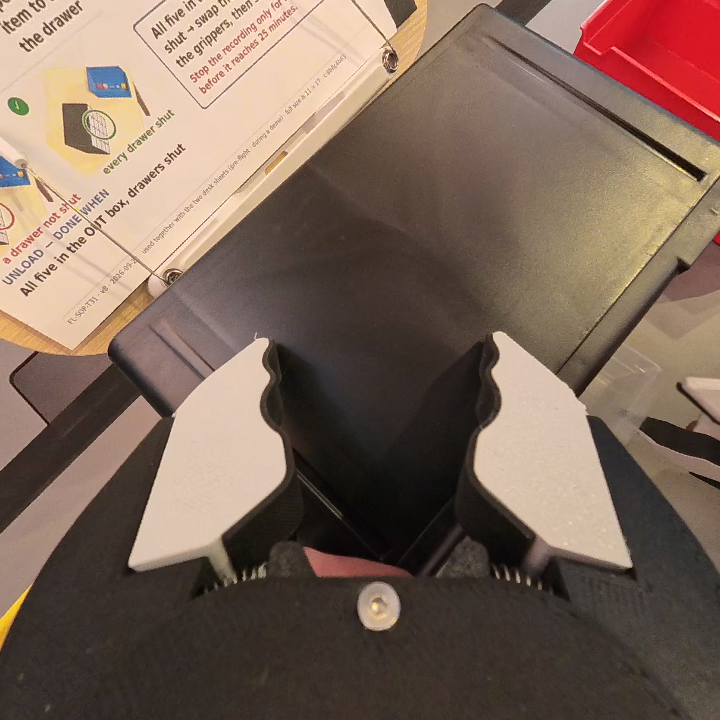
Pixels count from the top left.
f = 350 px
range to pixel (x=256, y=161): 21.3 cm.
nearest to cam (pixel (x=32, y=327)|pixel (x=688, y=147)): Pixel (x=688, y=147).
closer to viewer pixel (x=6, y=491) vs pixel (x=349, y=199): Pixel (x=349, y=199).
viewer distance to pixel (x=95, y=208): 18.7 cm.
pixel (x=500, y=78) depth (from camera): 16.7 cm.
